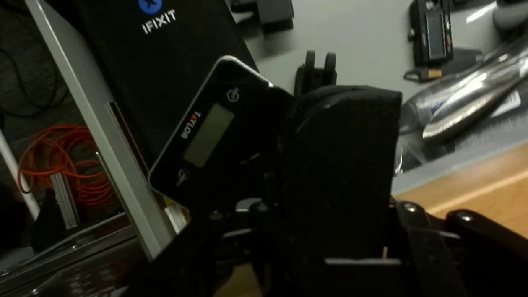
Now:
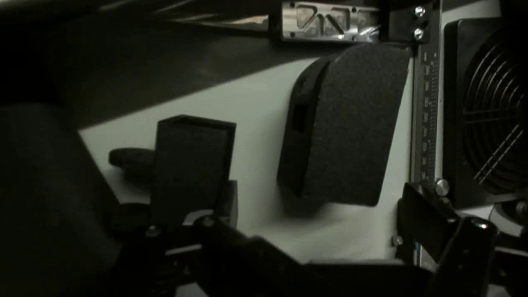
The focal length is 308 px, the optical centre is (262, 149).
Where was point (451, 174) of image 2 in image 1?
out of view
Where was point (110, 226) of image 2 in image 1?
[227, 19]
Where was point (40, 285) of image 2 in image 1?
[197, 46]
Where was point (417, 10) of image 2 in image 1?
out of view
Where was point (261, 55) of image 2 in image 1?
out of view
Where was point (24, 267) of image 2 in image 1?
[190, 35]
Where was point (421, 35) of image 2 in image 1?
out of view
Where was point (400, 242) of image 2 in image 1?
[415, 34]
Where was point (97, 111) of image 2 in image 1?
out of view
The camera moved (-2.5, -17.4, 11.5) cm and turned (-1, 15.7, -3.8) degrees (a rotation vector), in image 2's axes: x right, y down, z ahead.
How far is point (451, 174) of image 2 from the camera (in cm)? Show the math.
In image 1: out of view, so can't triangulate
Estimated depth ≈ 20.9 cm
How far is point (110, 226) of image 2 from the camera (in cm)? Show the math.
In image 1: (227, 19)
Lens distortion: small
Without the rotation = (227, 19) rotated by (1, -15.7, 3.8) degrees = (146, -2)
Shift in y = -2 − 226 = -228 px
Pixels from centre = -2 − 149 = -151 px
Depth = (focal length × move down − pixels from centre × move ahead) ÷ shift = (308 × (-17.4) − (-151) × 11.5) ÷ (-228) = (-5359.2 − (-1736.5)) ÷ (-228) = -3622.7 ÷ (-228) = 15.9 cm
